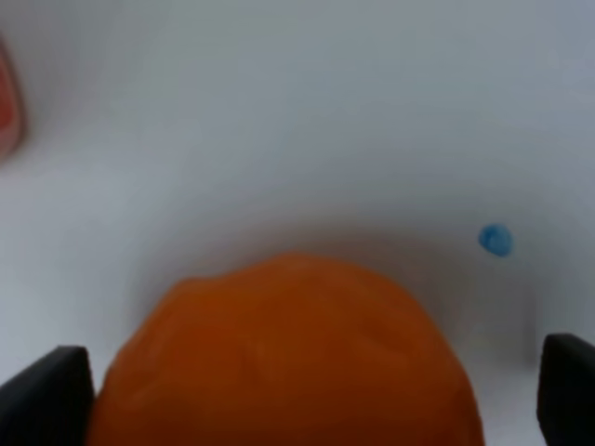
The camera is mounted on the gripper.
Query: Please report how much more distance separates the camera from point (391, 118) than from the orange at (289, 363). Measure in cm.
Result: roughly 3.5 centimetres
